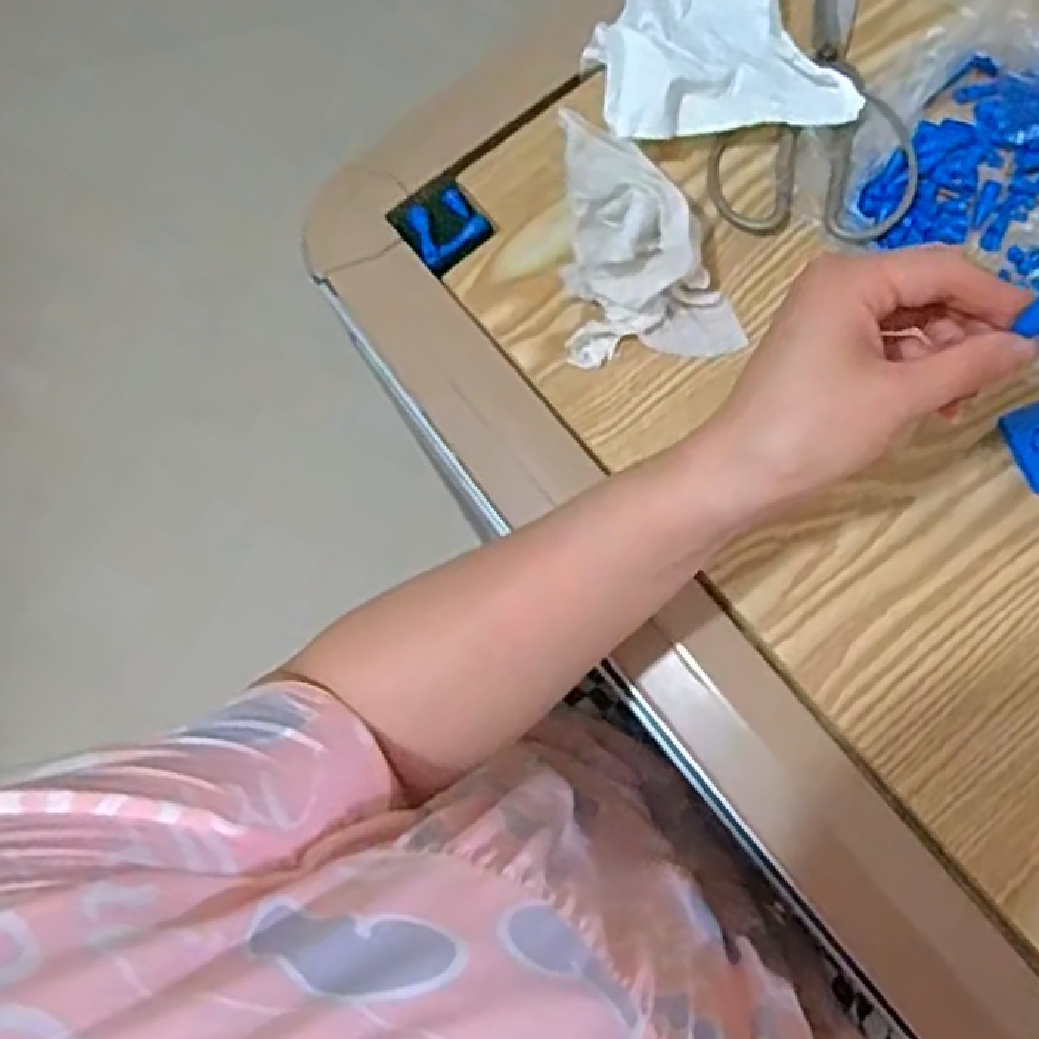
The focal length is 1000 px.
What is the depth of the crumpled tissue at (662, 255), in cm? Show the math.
Edges: (580, 115), (580, 369)
Physical size: about 12.8 cm
Size in the image = 369 - 115 = 254 px
Distance from the camera = focal length * physical size / size in the image = 1000 * 12.8 / 254 = 50.4 cm
